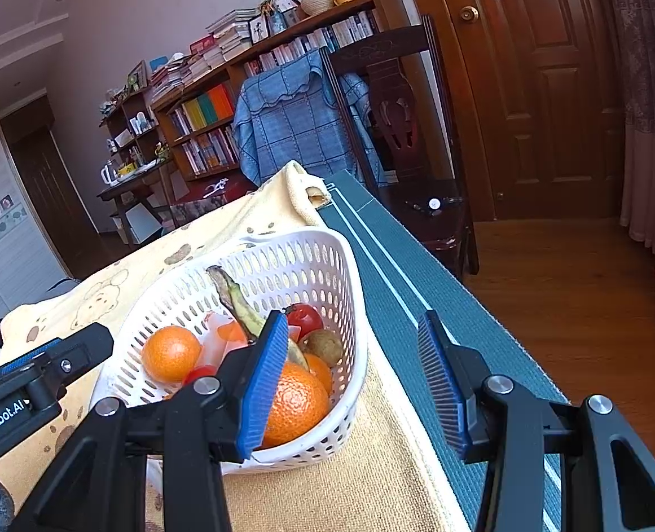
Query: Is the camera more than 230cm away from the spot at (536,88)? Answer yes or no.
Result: No
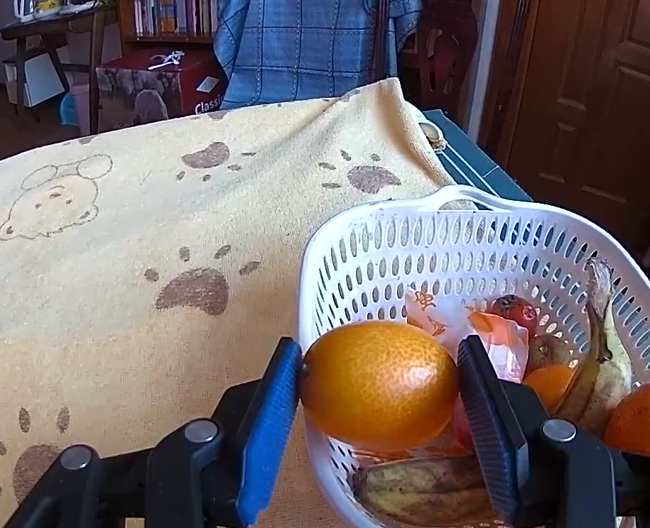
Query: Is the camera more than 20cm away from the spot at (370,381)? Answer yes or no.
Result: No
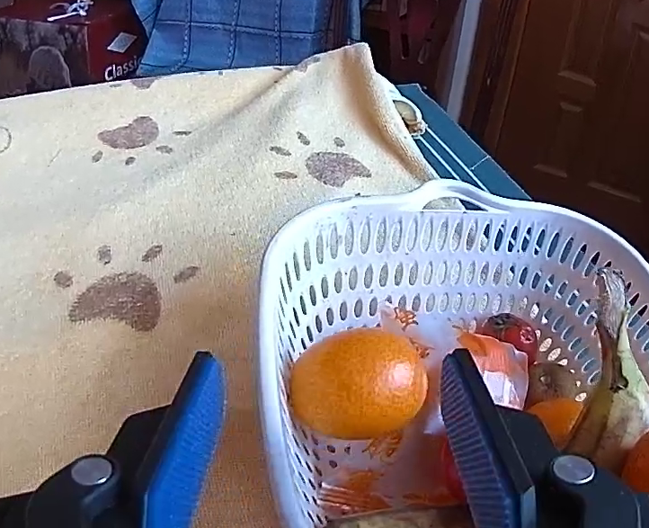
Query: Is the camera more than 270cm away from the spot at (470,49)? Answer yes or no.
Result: No
